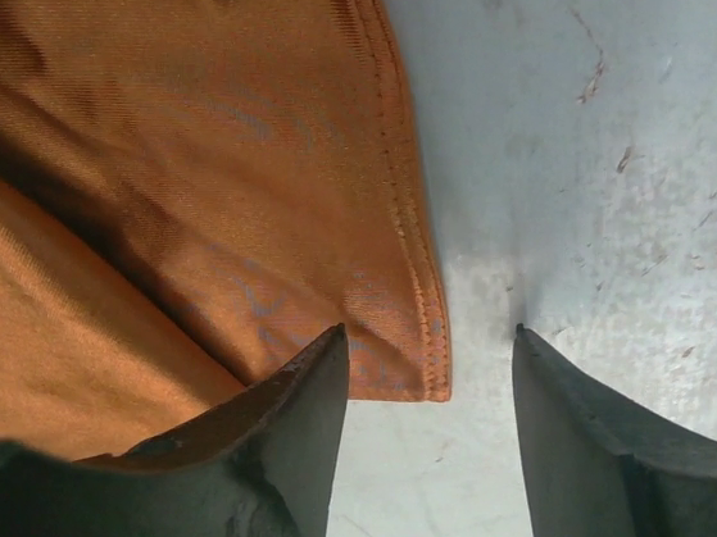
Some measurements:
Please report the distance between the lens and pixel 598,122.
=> 10.6 cm
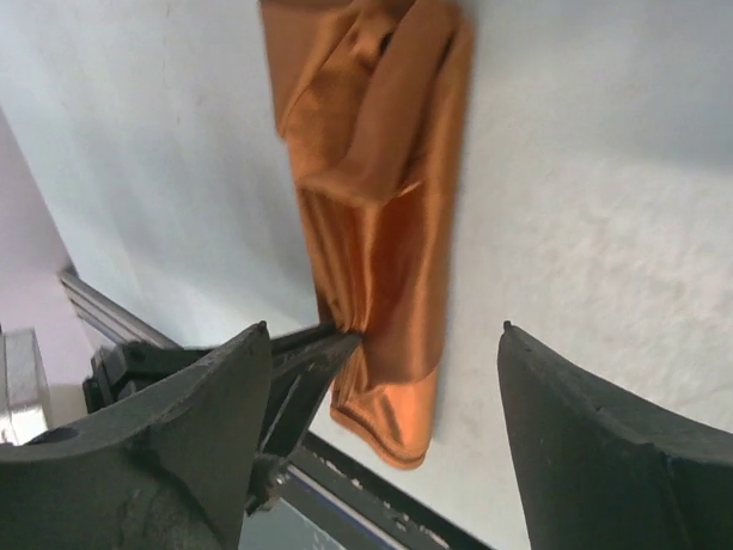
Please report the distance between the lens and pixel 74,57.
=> 38.1 cm
